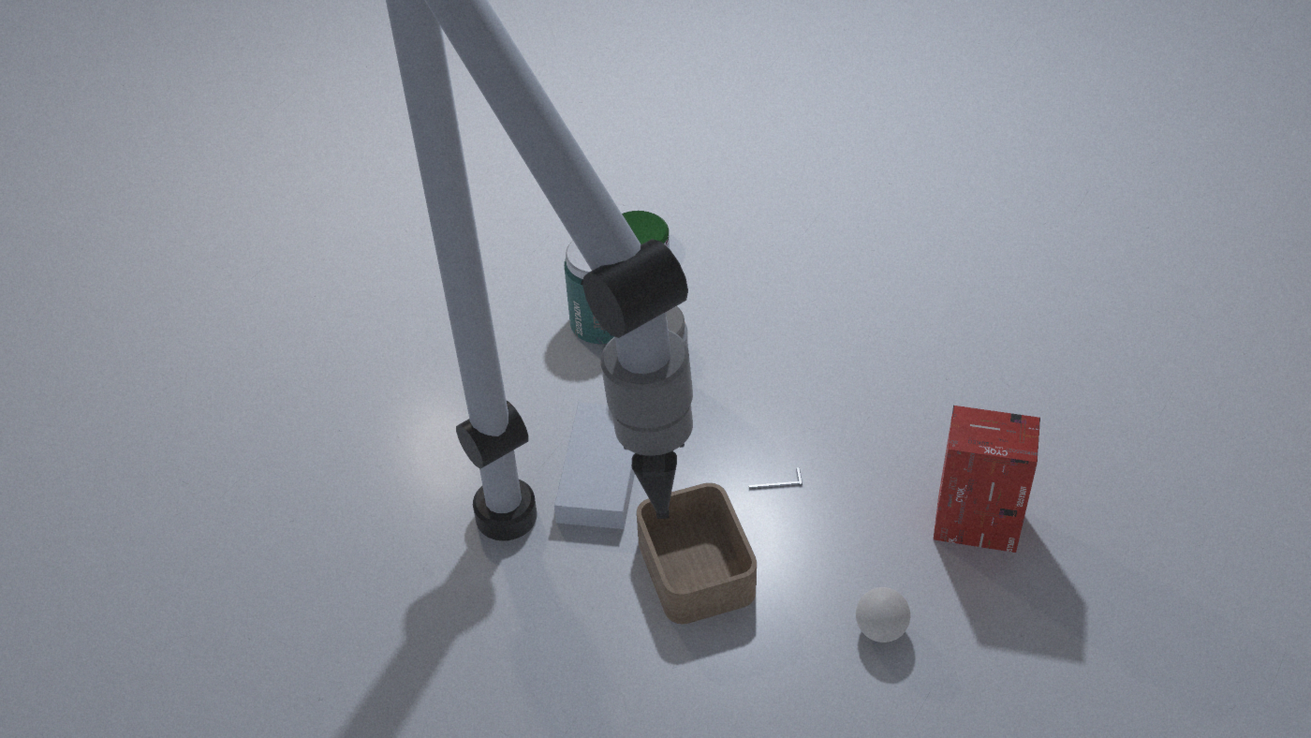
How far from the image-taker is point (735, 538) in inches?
65.56

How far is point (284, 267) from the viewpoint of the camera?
79.88 inches

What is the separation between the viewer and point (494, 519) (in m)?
1.687

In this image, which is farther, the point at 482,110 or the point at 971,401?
the point at 482,110

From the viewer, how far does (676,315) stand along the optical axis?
69.56 inches

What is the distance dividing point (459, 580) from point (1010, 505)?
60.1 cm

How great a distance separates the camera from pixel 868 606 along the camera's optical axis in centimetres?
157.5

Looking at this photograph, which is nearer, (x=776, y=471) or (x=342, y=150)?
(x=776, y=471)

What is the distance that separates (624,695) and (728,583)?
157 millimetres

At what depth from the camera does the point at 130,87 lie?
2313mm

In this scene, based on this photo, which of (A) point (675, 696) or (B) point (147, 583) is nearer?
(A) point (675, 696)

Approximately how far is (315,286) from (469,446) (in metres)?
0.501

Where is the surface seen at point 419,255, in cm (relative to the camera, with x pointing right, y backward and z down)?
(-31.5, -203.7, -15.2)

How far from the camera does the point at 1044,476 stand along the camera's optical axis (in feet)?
5.734

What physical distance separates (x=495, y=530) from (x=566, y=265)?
35.3 cm

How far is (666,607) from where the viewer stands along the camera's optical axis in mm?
1622

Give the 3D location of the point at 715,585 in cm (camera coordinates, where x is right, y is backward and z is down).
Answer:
(6.3, -159.4, 22.6)
